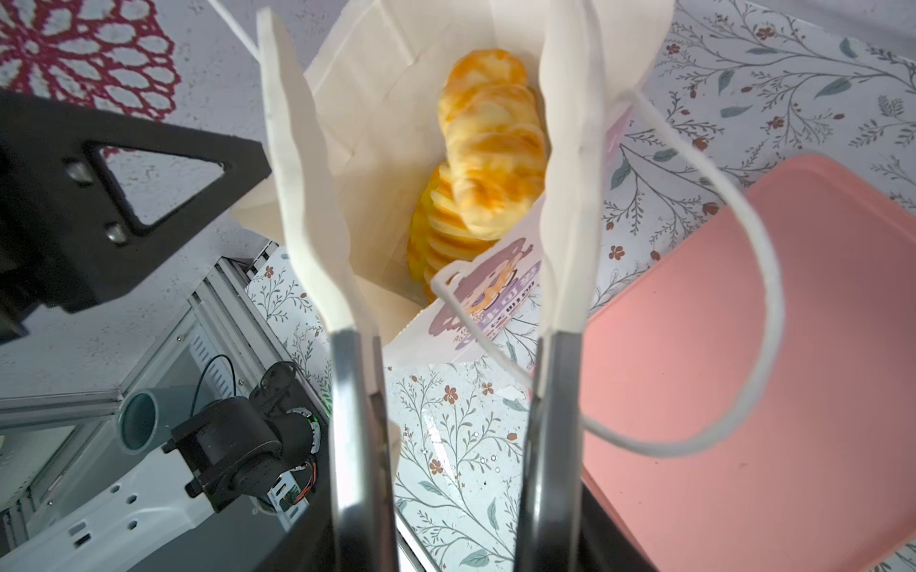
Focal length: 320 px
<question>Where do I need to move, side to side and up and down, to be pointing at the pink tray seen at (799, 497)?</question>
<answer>0.304 metres right and 0.199 metres down in the gripper's own frame.</answer>
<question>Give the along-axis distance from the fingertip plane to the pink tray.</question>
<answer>About 0.105 metres, forward only.</answer>
